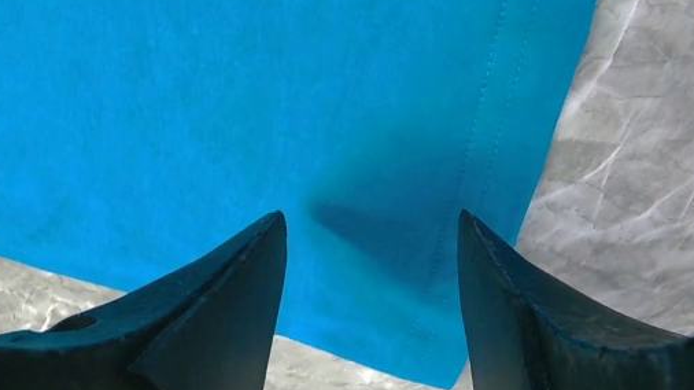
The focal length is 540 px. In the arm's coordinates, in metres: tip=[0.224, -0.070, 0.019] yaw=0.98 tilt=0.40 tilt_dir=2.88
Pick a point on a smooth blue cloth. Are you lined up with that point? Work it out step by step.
Smooth blue cloth: pixel (202, 33)
Going straight down, the gripper lands at: (375, 204)
Gap right in the picture ≈ -0.045 m
Gap up in the picture ≈ 0.049 m
Picture right, in the arm's axes = (cos(yaw), sin(yaw)) = (cos(0.98), sin(0.98)) = (0.557, 0.830)
Picture up, in the arm's axes = (-sin(yaw), cos(yaw)) = (-0.830, 0.557)
Move = gap right × picture right + gap up × picture up = -0.045 × (0.557, 0.830) + 0.049 × (-0.830, 0.557) = (-0.066, -0.010) m
New position = tip + move = (0.224, -0.070) + (-0.066, -0.010) = (0.158, -0.080) m
Length of the move = √((-0.066)² + (-0.010)²) = 0.067 m
Lined up (within 0.02 m)? 0.067 ≥ 0.02, so no
